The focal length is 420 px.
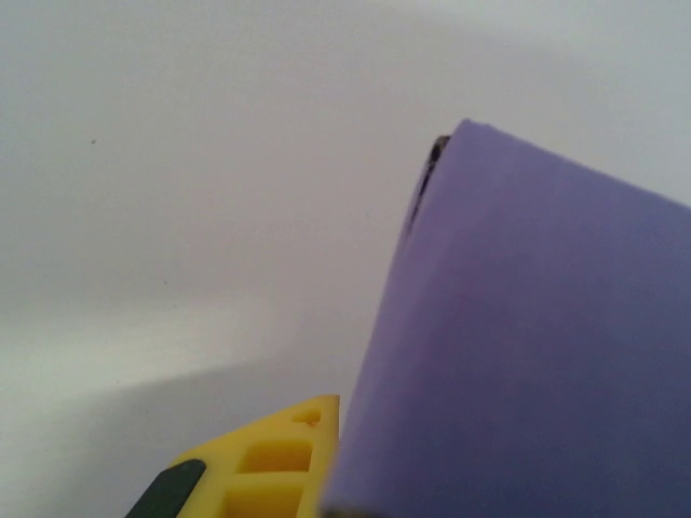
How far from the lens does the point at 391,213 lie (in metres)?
0.197

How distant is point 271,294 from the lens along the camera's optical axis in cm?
16.8

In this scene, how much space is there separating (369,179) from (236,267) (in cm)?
7.2

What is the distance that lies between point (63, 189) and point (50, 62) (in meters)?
0.044

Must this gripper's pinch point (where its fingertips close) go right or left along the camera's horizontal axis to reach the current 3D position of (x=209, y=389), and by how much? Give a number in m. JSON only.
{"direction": "left", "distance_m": 0.050}

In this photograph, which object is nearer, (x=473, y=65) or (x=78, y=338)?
(x=78, y=338)

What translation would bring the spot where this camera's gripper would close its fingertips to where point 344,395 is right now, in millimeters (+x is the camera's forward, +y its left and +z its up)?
(85, 0, -23)

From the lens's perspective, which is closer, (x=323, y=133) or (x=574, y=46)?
(x=323, y=133)

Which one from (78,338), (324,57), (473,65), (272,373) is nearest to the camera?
(78,338)

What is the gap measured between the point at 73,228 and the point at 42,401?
0.056m

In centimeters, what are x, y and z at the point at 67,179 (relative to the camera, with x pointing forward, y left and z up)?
(14.1, 9.2, 2.7)

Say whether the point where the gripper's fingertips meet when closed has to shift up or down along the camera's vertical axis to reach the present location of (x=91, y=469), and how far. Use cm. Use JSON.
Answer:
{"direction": "down", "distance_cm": 3.4}

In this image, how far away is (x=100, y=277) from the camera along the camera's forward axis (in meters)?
0.143

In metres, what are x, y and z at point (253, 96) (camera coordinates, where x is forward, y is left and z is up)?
(0.172, 0.036, 0.066)

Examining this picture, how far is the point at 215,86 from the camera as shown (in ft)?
0.545

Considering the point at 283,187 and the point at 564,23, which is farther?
the point at 564,23

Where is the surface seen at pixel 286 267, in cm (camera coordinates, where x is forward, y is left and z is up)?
(17.2, 2.2, -0.3)

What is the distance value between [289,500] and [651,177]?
0.340 meters

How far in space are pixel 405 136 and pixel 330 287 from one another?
0.083 meters

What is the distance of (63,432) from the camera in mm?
134

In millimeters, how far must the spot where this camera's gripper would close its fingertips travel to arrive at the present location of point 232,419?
81

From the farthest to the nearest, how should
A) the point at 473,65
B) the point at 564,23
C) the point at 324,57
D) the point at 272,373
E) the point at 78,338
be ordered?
1. the point at 564,23
2. the point at 473,65
3. the point at 324,57
4. the point at 272,373
5. the point at 78,338

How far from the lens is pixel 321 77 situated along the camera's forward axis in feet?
0.613

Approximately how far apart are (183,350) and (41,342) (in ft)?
0.142

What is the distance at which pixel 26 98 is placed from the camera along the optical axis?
13.8 cm

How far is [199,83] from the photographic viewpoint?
16.3 centimetres

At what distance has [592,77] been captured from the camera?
27.6 cm
